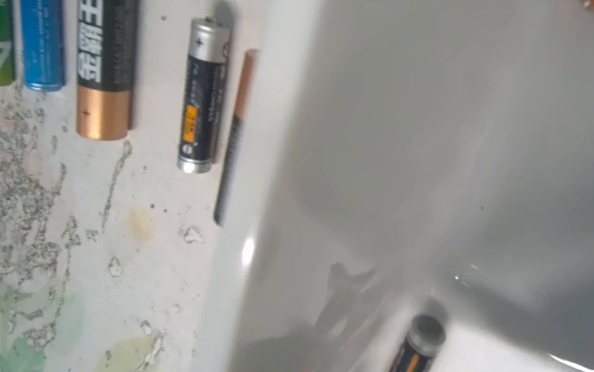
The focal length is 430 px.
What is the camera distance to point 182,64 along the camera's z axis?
0.497ft

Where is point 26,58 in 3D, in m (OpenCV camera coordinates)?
(-0.093, -0.044, 0.182)

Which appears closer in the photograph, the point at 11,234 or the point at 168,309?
the point at 168,309

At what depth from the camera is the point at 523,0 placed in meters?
0.08

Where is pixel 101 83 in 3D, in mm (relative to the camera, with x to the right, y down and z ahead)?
(-60, -31, 157)

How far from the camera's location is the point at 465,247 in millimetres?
103

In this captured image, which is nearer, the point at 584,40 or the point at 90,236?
the point at 584,40

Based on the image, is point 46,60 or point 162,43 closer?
point 162,43

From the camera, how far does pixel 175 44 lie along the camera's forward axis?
0.495 feet

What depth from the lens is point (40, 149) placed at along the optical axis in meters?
0.21

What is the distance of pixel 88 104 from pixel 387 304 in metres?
0.12

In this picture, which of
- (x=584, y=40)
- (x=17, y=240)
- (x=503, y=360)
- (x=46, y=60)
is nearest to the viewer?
(x=584, y=40)

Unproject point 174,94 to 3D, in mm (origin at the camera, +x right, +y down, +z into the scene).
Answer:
(-38, -29, 157)

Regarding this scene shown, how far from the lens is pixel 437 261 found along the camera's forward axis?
108 millimetres

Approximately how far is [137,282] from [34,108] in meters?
0.08

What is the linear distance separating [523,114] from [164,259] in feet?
0.47

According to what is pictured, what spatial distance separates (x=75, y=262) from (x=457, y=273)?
0.17 meters

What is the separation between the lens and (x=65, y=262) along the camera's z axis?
0.22m

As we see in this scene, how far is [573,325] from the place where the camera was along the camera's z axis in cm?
8.9

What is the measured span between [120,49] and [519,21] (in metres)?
0.12

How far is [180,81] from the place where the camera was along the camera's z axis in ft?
0.51

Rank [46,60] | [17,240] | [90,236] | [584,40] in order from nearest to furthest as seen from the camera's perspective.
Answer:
1. [584,40]
2. [46,60]
3. [90,236]
4. [17,240]
